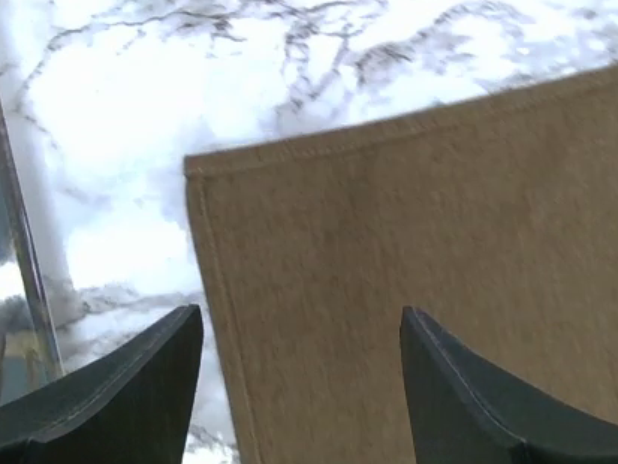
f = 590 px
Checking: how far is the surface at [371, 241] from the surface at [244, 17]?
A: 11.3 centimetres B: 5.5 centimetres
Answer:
A
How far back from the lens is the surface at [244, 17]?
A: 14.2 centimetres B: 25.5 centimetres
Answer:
B
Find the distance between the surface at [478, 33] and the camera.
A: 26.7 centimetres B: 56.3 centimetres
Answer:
A
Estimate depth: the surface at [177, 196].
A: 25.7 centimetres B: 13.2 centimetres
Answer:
A
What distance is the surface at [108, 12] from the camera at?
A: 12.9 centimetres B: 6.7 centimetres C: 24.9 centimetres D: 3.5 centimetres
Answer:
C
